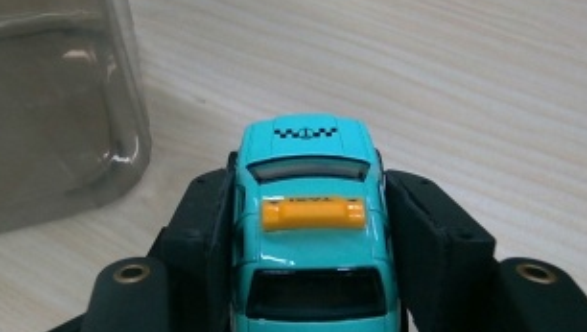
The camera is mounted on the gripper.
depth of the point at (x=259, y=23)
(Unit: m)
Answer: ~0.236 metres
Of the point at (x=273, y=71) and the point at (x=200, y=304), which is a longer way from the camera?
Answer: The point at (x=273, y=71)
Depth-wise, the point at (x=79, y=43) or the point at (x=290, y=240): which comes first?
Answer: The point at (x=290, y=240)
What distance separates the point at (x=298, y=89) from the camera? (Unit: m)
Answer: ~0.213 metres
Depth estimate for the point at (x=198, y=41), please. (Unit: m)
Answer: ~0.226 metres
